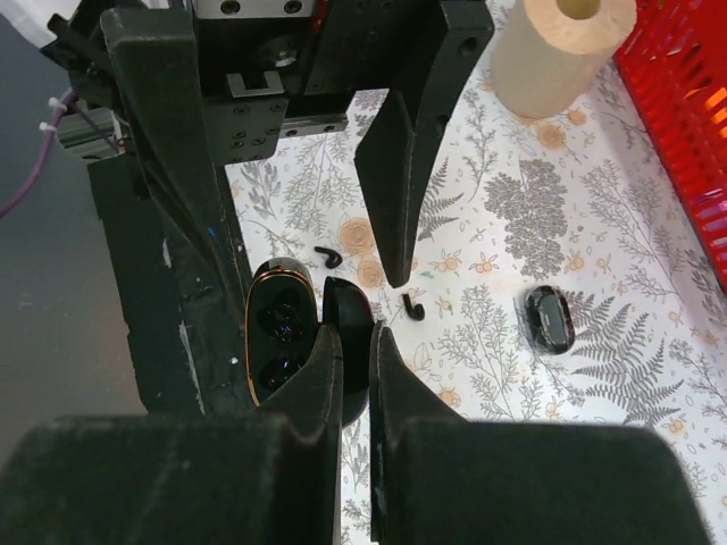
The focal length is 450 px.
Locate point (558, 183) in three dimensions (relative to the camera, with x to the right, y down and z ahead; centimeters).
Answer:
(20.8, -10.1, 47.4)

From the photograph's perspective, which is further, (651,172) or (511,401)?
(651,172)

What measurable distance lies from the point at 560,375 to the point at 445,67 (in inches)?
14.28

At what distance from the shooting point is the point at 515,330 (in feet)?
1.456

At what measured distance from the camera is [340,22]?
146mm

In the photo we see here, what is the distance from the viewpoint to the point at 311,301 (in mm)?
149

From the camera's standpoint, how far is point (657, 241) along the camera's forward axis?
18.26 inches

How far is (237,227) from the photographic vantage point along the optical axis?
0.459 meters

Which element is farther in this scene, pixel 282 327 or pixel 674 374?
pixel 674 374

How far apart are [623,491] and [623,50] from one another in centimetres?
58.2

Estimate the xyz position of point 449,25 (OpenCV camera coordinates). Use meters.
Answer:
(0.029, -0.084, 0.148)

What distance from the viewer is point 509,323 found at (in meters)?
0.445

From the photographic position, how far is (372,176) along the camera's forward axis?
0.719 feet

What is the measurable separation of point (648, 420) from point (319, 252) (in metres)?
0.362

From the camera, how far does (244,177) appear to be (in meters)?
0.469

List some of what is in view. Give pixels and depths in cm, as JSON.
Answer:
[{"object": "open charging case", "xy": [278, 335], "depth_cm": 15.2}]

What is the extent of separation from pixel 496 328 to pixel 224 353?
27.0cm

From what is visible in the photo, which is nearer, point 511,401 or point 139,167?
point 511,401
